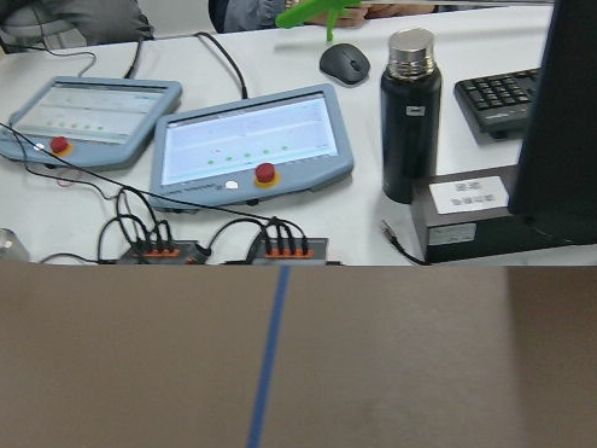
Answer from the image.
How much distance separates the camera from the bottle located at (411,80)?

The distance between the camera and the bottle located at (411,80) comes out to 588mm.

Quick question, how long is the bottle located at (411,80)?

Lengthwise, the bottle located at (411,80) comes in at around 201mm.

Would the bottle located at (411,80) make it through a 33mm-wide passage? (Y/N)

N

